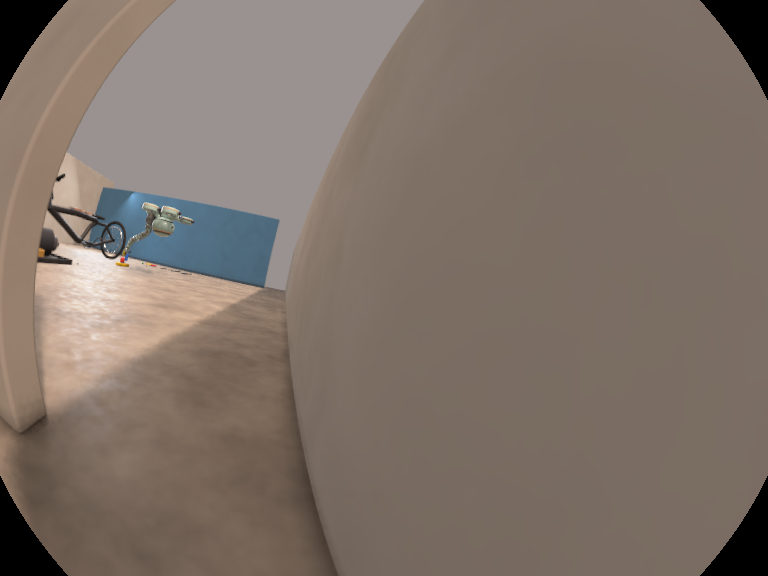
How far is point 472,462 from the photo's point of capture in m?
0.08

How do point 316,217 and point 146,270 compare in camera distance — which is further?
point 146,270

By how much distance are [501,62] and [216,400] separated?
72.6 cm

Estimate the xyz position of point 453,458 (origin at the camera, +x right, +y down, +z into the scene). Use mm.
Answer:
(29, 70, 88)

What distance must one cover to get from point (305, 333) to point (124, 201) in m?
7.33

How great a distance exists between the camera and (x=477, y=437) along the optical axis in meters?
0.08

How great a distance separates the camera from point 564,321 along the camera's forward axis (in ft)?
0.20

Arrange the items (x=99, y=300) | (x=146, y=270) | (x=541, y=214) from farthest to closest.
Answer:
(x=146, y=270) > (x=99, y=300) > (x=541, y=214)

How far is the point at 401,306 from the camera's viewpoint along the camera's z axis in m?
0.16

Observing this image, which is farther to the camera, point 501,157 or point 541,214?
point 501,157

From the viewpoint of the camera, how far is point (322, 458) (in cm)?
26.9

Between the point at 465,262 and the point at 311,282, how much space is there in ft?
1.98

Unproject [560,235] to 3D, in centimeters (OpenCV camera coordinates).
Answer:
(5.6, -1.7, 6.7)

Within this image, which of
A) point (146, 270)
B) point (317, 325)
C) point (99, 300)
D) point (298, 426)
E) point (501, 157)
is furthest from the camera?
point (146, 270)

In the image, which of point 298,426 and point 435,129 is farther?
point 298,426

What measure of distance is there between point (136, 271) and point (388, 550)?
12.444 feet

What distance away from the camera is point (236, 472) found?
0.29 m

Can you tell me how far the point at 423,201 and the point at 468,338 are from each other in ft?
0.32

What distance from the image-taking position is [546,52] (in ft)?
0.22

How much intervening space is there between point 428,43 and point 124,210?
295.61 inches

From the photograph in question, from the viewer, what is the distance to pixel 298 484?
31.2 cm

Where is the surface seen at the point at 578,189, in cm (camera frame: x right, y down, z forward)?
(6.2, -3.1, 6.1)

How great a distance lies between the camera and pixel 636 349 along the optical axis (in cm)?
3.9
